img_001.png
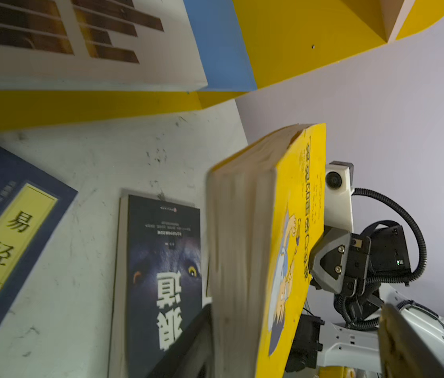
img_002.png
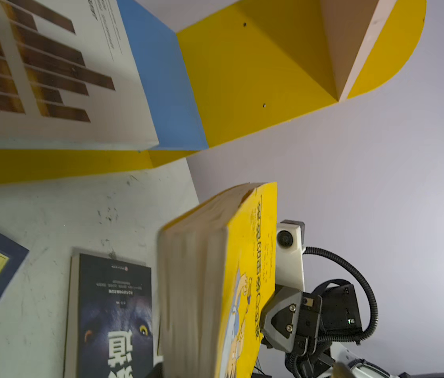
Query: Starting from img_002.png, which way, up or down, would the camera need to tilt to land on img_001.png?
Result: down
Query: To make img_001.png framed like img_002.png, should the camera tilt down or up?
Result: up
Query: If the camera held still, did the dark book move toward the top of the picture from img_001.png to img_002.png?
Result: no
